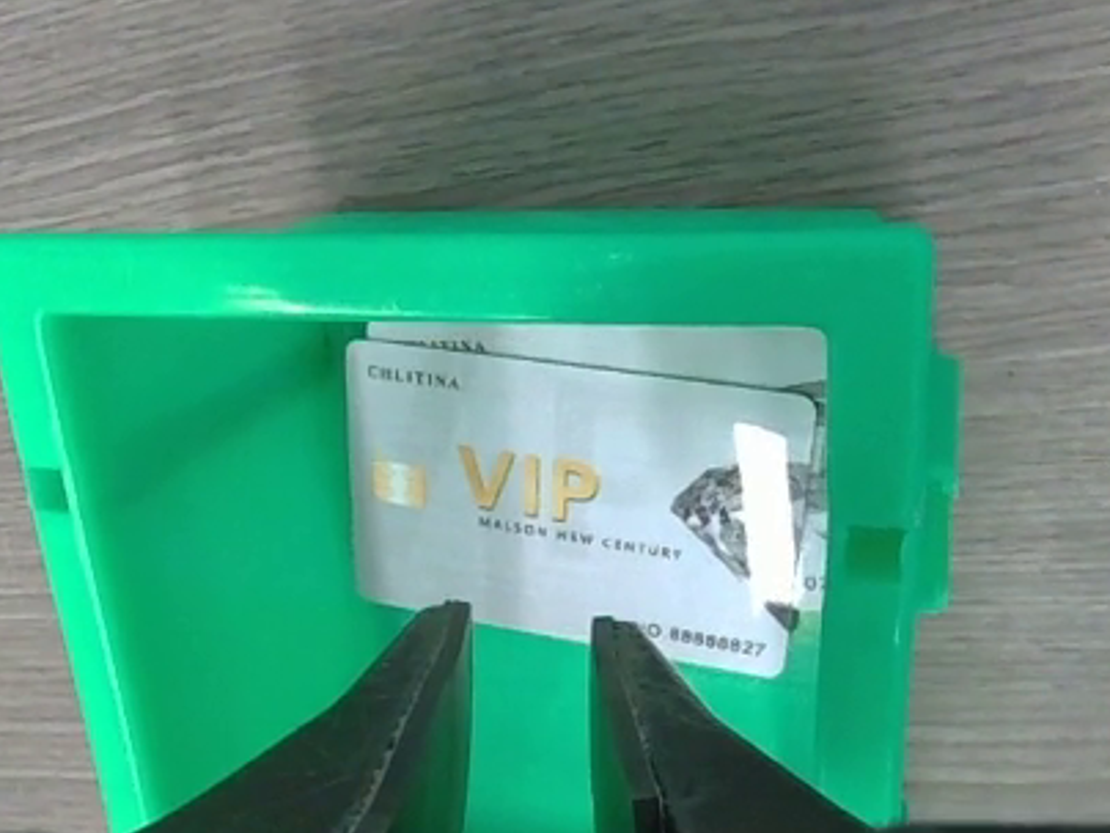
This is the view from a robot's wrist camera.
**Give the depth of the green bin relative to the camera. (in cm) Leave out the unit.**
18.8

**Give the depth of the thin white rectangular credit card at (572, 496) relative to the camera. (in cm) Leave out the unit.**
21.6

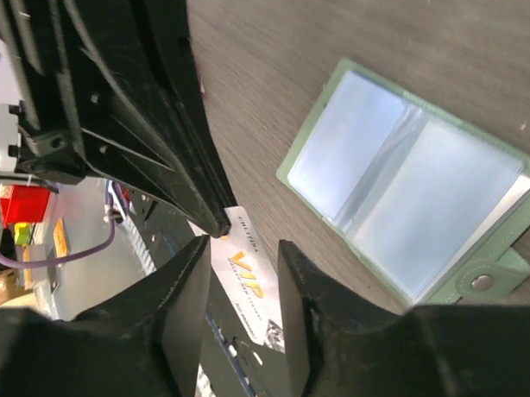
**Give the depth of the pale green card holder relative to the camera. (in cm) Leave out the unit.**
21.4

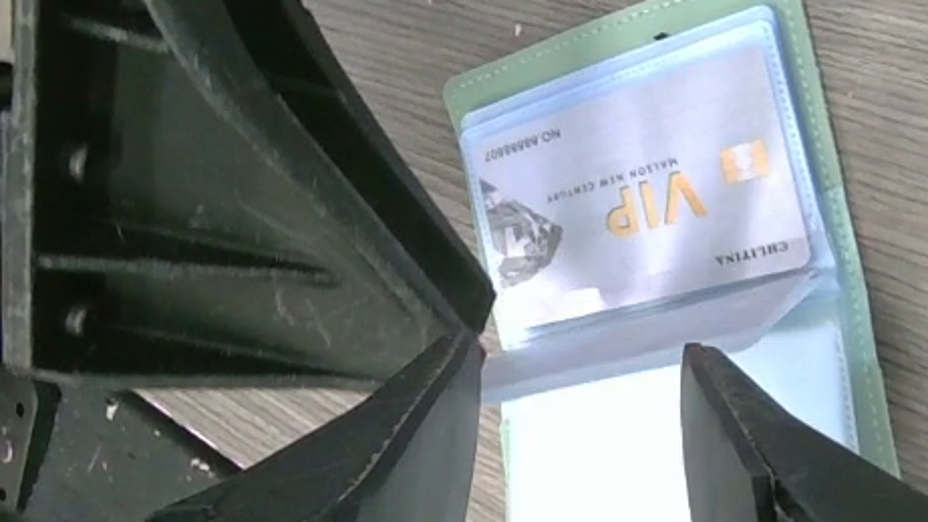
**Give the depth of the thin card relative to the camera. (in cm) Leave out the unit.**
22.0

